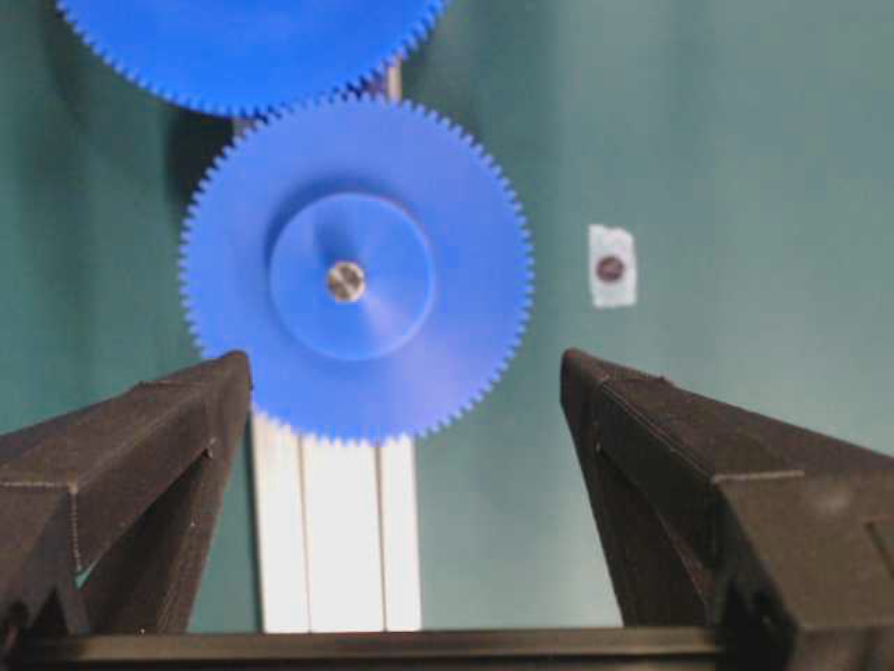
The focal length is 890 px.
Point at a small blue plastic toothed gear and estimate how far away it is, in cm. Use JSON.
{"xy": [356, 266], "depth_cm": 28.0}
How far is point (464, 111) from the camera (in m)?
0.353
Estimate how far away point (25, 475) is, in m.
0.103
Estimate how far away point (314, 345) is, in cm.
30.2
